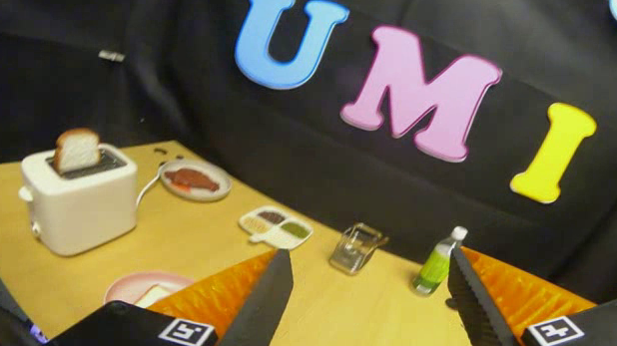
> From the camera, how far is the pink plate near (140, 283)?
Somewhere near 46.5 cm.
> What's the distance to point (550, 36) from the camera position?
It's 57.6 cm away.
> How far is it from the pink plate near (140, 283) over to point (550, 36)?
Close to 106.6 cm.
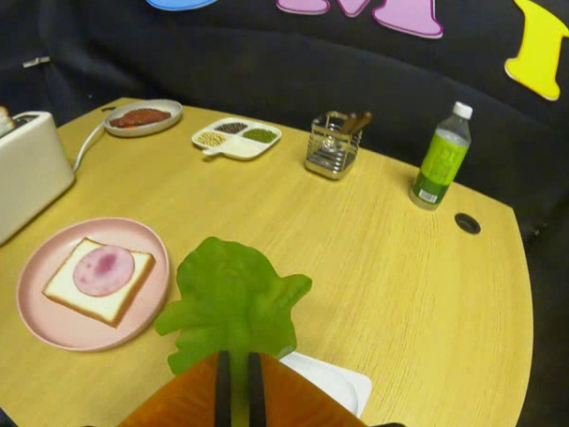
> From the camera, how far is the pink plate near (48, 313)?
Somewhere near 25.7 cm.
> What's the distance to point (306, 186) from the camera position?
It's 52.9 cm away.
> How far is it from point (306, 186) over to the pink plate near (48, 313)?
Close to 44.9 cm.
